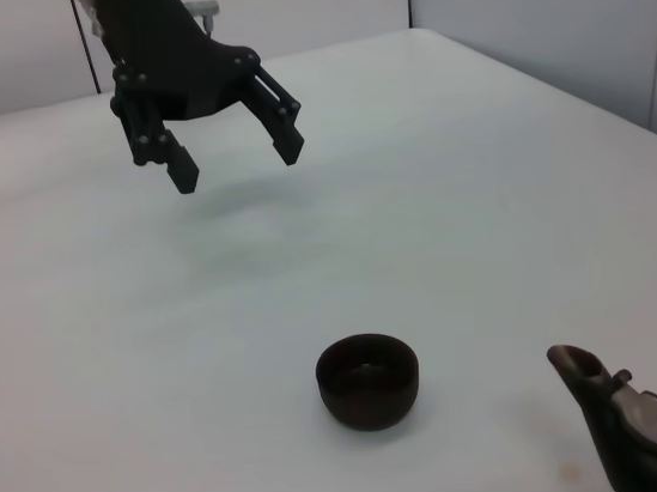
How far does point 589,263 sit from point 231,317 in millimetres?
227

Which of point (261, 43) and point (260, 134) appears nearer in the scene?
point (260, 134)

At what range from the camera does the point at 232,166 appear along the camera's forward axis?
632 mm

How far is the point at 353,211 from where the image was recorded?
545 millimetres

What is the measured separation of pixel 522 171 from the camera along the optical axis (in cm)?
57.4

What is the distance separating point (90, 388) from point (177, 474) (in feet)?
0.289

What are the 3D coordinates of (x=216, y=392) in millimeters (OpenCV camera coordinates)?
(-60, 79, 391)

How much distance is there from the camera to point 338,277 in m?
0.473

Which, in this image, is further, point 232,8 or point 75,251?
point 232,8

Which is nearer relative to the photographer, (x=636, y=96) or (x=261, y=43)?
(x=636, y=96)

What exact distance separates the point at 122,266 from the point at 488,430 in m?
0.281

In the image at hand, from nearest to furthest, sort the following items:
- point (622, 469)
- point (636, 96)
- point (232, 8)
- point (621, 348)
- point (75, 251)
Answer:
point (622, 469) → point (621, 348) → point (75, 251) → point (636, 96) → point (232, 8)

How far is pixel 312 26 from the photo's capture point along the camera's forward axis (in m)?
0.879

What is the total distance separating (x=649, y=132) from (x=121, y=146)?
472 millimetres

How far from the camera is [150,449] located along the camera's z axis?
1.182ft

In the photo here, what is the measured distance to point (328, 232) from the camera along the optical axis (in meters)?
0.522

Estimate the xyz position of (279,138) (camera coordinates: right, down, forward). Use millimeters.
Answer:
(-34, -75, 504)

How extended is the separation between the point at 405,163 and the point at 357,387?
281mm

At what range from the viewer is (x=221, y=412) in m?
0.377

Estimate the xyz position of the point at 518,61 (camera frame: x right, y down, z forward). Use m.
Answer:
(0.201, -0.195, 0.770)

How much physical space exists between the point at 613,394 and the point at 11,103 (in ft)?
2.475

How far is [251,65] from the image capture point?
47.9cm

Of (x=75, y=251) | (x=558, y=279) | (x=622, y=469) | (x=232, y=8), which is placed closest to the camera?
(x=622, y=469)
